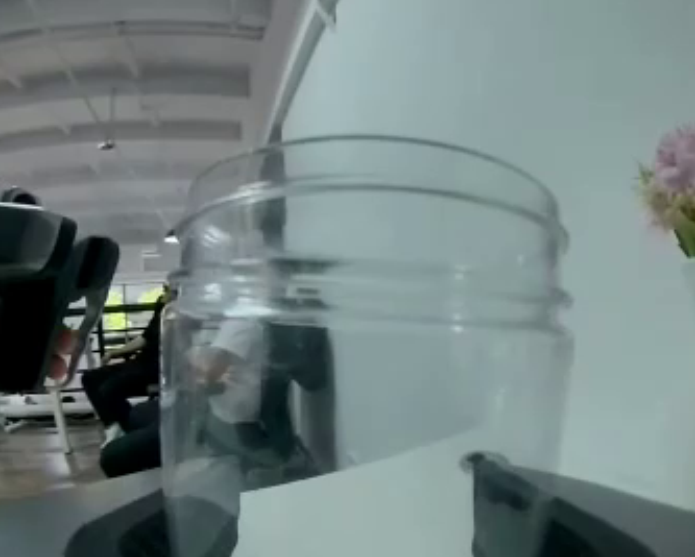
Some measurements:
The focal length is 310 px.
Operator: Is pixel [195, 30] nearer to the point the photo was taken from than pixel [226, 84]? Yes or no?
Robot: Yes
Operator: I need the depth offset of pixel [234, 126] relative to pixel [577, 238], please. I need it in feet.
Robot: 14
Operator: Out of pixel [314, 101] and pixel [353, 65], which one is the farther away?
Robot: pixel [314, 101]
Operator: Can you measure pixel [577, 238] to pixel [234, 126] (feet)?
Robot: 17
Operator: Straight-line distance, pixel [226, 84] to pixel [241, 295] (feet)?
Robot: 14
